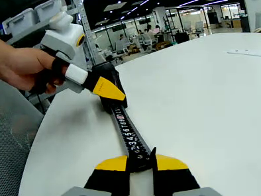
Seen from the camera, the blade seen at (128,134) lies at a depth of 16 cm.
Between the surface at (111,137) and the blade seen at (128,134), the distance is 4 cm.
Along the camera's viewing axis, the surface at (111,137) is 19 cm out.
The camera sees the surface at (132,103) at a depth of 26 cm.
